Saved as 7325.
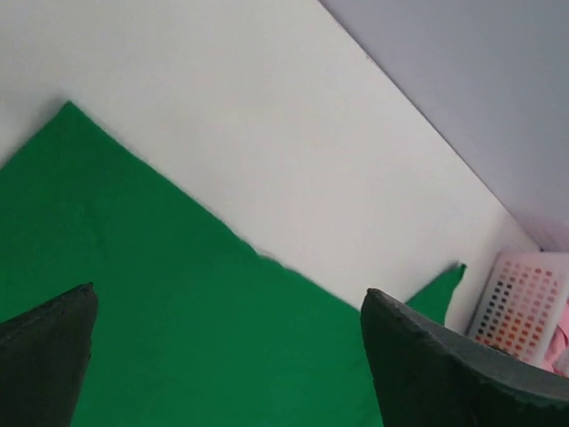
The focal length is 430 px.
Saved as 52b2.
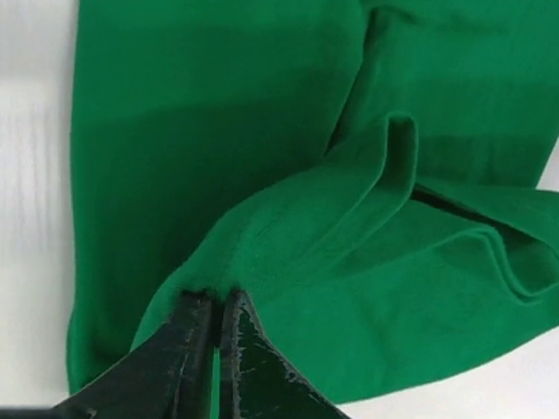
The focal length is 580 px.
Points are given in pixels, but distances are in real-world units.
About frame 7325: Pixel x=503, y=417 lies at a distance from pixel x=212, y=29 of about 23.7 cm.
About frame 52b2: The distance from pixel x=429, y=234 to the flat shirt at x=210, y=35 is 10.8 cm.
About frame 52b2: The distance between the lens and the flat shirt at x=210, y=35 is 19.4 cm.
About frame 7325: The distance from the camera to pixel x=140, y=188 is 24.0 cm.
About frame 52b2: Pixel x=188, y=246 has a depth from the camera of 22.7 cm.
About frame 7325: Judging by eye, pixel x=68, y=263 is 22.3 cm from the camera.
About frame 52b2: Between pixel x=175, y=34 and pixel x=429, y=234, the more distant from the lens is pixel x=429, y=234.
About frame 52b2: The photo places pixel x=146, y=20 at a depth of 18.3 cm.
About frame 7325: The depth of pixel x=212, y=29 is 24.7 cm.
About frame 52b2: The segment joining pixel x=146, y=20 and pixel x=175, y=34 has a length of 1.0 cm.
